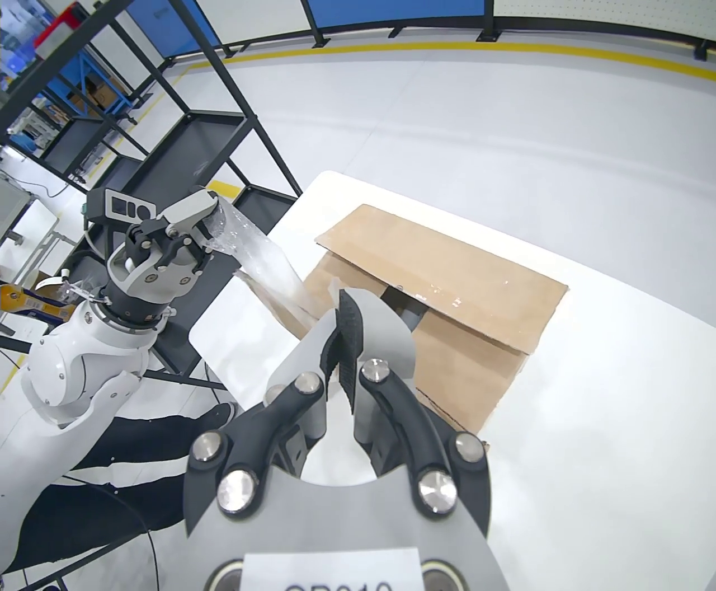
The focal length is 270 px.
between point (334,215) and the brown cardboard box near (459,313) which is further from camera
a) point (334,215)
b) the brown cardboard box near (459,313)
a
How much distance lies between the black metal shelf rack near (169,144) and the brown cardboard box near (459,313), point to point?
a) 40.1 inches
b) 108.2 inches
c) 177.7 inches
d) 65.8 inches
a
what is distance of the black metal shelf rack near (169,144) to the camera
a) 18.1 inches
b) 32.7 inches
b
